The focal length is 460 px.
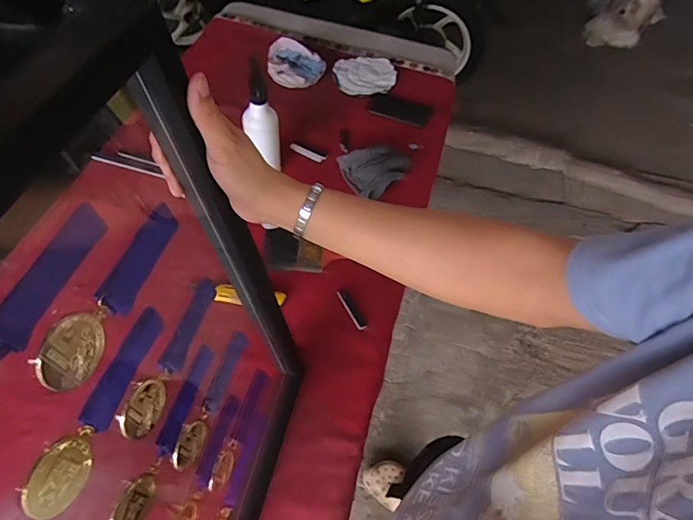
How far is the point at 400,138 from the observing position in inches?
43.27

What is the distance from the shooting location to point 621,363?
1.080 ft

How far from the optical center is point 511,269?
0.382 metres

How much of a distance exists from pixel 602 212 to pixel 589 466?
1.976m

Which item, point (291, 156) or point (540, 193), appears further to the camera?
point (540, 193)

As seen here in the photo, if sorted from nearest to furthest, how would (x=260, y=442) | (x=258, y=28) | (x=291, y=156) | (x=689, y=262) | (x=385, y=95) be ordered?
(x=689, y=262) < (x=260, y=442) < (x=291, y=156) < (x=385, y=95) < (x=258, y=28)

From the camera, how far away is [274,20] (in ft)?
4.506

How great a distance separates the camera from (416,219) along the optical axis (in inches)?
15.75

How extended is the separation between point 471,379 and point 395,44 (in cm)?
108.1

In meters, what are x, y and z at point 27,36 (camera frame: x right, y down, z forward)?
(-0.933, -0.654, 1.332)

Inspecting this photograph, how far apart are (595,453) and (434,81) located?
1.112 m

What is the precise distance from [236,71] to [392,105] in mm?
394

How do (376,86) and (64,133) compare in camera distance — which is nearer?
(376,86)

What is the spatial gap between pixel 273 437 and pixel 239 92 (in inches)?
32.08

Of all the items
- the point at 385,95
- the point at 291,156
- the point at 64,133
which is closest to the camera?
the point at 291,156

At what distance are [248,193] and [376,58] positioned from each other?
1003 millimetres

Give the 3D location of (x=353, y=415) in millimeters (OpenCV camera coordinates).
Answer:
(10, 241, 706)

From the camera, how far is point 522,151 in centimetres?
213.5

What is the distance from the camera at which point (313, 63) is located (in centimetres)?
119.1

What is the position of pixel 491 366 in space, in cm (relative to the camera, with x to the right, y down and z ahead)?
(49.4, 36.4, 155.5)

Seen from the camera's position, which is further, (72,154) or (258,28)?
(72,154)

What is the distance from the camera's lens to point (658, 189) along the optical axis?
209.9 cm

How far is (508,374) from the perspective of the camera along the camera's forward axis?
1540 millimetres
